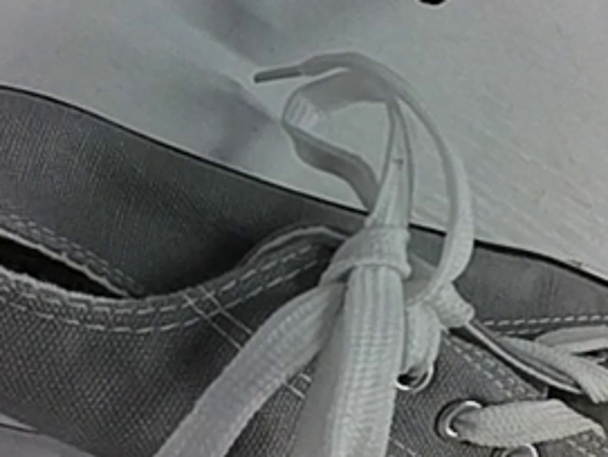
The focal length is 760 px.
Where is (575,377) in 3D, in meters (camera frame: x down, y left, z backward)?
(0.033, -0.057, -0.153)

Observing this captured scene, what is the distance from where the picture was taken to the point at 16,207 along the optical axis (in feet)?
0.394

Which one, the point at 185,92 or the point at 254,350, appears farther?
the point at 185,92

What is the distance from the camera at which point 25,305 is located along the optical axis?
4.38 inches

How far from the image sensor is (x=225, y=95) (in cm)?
19.5

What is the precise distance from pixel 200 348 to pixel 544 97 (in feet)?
0.529

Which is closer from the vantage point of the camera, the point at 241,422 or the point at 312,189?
the point at 241,422

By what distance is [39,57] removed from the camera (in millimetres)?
179

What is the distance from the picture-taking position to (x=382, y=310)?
0.116 meters

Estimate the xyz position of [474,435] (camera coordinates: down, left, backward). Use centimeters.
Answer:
(4.0, -3.2, -14.0)

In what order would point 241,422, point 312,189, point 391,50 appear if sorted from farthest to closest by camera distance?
point 391,50, point 312,189, point 241,422

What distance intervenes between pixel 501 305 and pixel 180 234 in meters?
0.074

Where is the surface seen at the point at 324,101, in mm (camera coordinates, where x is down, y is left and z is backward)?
(-34, -5, -201)

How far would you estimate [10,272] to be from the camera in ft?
0.364

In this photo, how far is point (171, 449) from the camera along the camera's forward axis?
10.6 centimetres

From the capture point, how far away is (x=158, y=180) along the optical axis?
14.3 cm

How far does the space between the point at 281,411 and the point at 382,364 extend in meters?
0.022

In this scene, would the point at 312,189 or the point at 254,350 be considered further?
the point at 312,189

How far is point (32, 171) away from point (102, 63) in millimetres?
65

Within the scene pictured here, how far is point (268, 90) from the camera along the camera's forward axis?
0.656 feet

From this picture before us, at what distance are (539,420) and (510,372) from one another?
1.2cm

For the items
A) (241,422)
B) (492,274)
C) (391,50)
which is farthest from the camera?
(391,50)

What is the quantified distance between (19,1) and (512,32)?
155 millimetres
